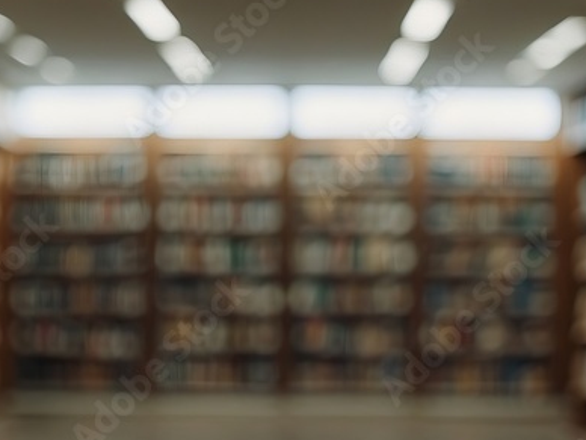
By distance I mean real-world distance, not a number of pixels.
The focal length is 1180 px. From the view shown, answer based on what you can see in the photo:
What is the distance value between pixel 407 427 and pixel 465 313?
1.63 metres

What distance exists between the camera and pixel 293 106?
12.2 m

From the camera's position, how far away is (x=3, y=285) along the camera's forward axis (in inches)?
479

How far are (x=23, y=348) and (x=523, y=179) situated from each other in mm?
5482

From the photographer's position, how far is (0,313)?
12056 millimetres

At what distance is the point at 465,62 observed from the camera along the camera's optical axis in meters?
9.82

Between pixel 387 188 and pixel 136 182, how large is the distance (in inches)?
103

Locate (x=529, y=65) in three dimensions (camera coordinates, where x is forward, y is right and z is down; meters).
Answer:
(9.96, 1.99, -1.29)

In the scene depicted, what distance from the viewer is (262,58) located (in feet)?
32.7

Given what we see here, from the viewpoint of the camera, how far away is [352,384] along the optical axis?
1217cm

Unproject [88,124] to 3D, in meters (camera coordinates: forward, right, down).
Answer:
(12.23, -2.11, -0.98)

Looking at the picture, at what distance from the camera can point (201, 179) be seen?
12256 millimetres

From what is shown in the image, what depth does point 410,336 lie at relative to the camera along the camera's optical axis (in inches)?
479

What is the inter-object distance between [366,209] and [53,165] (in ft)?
10.7

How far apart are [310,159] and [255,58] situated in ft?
8.09

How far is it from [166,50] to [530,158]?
14.6 feet

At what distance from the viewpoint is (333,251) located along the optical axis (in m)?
12.3

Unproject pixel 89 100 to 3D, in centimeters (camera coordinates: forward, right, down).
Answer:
(1223, -209, -122)
